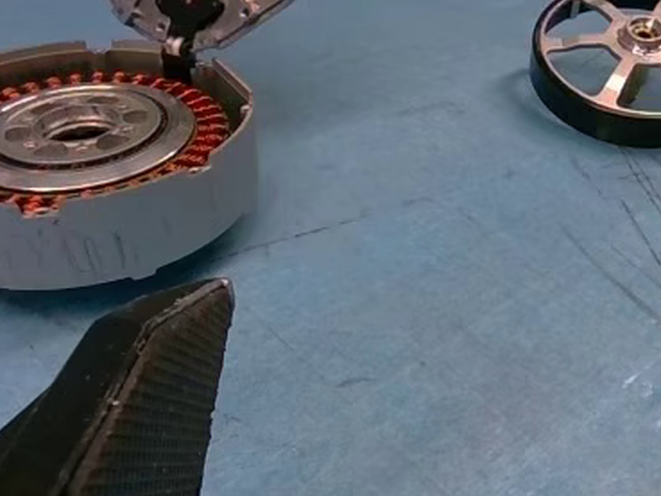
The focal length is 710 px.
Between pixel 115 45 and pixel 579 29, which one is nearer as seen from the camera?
pixel 115 45

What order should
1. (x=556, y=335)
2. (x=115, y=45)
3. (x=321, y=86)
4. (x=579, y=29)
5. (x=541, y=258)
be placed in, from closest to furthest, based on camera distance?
1. (x=556, y=335)
2. (x=541, y=258)
3. (x=115, y=45)
4. (x=321, y=86)
5. (x=579, y=29)

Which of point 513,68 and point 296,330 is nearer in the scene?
point 296,330

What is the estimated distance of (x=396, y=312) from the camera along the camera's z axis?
18.5cm

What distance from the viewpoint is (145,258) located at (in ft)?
0.610

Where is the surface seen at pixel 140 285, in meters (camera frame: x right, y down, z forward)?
(-0.048, 0.010, 0.187)

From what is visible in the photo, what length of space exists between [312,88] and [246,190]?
94 mm

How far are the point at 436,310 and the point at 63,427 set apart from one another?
0.421ft

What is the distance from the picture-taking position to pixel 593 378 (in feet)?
0.550

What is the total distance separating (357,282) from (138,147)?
0.225ft

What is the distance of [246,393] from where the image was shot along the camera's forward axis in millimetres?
164

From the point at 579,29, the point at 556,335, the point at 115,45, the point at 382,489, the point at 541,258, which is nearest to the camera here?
the point at 382,489

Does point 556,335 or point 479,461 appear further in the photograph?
point 556,335

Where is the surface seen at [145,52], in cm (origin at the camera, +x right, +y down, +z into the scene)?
(-5.8, -6.2, 23.1)

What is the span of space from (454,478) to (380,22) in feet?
0.806

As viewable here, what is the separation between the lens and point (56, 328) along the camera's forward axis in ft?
0.593

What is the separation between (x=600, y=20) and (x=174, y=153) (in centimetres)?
23.1

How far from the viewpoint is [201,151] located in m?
0.193

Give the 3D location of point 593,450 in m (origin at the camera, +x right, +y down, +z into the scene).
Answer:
(0.058, 0.045, 0.151)

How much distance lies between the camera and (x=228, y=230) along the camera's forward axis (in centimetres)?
21.1

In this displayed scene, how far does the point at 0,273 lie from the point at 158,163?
0.149ft

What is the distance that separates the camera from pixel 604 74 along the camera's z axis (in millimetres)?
290

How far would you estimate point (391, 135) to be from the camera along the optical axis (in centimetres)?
25.5
